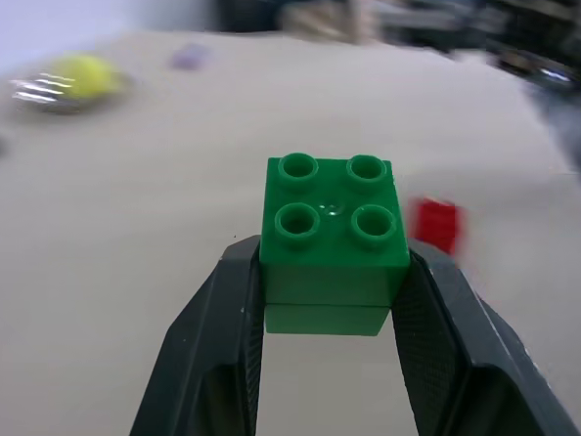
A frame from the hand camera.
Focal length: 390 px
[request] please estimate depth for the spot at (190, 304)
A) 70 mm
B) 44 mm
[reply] A)
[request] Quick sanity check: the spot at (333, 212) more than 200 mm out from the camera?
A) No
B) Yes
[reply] A)
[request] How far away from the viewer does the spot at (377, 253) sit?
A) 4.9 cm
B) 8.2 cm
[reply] B)
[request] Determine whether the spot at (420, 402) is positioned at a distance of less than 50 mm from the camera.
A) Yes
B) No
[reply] B)
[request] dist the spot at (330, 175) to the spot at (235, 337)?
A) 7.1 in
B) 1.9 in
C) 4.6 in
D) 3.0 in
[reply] B)
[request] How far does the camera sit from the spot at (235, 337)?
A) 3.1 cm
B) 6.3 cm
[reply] B)
